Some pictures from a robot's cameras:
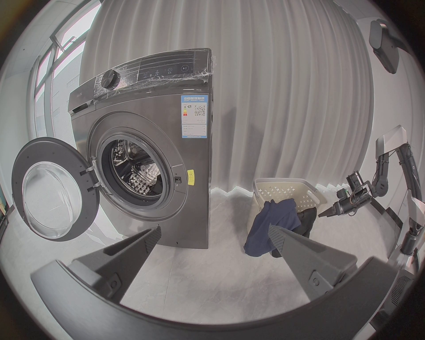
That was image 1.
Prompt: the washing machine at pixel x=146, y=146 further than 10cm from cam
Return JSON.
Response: {"answer": true}

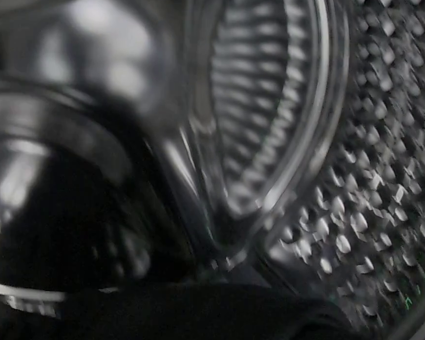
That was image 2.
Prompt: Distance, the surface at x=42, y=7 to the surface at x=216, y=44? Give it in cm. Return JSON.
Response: {"answer_cm": 13.9}

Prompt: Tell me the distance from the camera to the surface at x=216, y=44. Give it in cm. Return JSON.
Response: {"answer_cm": 21.5}

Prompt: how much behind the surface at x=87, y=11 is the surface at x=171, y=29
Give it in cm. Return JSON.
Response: {"answer_cm": 3.6}

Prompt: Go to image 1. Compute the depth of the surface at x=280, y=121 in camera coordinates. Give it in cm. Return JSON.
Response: {"answer_cm": 79.4}

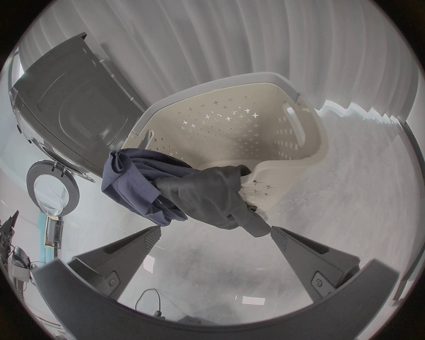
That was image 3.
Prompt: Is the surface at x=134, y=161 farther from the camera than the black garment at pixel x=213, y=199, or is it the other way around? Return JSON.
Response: {"answer": "surface at x=134, y=161"}

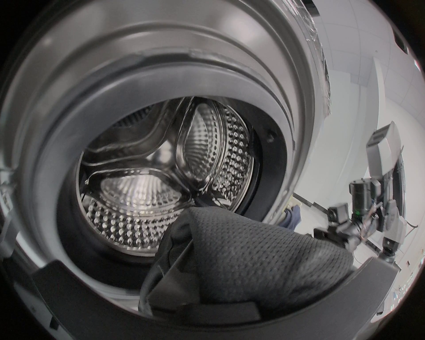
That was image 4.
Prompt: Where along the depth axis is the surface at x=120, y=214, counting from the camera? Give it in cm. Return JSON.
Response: {"answer_cm": 28.9}

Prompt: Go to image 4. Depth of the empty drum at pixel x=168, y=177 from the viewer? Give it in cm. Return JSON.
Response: {"answer_cm": 38.1}

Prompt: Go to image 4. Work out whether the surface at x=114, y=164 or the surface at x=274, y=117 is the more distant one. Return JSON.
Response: {"answer": "surface at x=114, y=164"}

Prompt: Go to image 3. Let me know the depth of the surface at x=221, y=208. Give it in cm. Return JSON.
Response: {"answer_cm": 15.2}

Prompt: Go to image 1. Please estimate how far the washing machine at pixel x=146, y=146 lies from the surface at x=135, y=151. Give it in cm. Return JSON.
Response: {"answer_cm": 44.3}

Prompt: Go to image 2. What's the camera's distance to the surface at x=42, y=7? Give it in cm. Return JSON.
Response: {"answer_cm": 11.7}

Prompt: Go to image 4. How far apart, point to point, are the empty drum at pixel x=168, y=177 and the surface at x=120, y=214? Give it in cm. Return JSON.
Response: {"answer_cm": 20.2}

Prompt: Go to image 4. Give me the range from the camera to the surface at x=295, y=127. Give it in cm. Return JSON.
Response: {"answer_cm": 14.3}

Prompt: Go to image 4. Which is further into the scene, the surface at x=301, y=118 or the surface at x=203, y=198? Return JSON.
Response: {"answer": "surface at x=203, y=198"}

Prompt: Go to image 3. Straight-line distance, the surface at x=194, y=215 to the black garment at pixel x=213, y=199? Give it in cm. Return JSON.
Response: {"answer_cm": 7.5}

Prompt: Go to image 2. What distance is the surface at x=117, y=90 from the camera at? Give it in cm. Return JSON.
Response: {"answer_cm": 16.4}

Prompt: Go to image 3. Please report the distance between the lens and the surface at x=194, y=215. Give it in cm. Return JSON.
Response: {"answer_cm": 19.8}

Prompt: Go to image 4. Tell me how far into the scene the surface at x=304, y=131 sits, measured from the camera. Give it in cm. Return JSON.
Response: {"answer_cm": 16.3}

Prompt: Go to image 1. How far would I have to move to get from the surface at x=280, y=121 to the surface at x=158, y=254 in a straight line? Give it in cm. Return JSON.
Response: {"answer_cm": 124.2}

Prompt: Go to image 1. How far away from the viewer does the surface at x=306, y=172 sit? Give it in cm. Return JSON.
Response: {"answer_cm": 95.9}

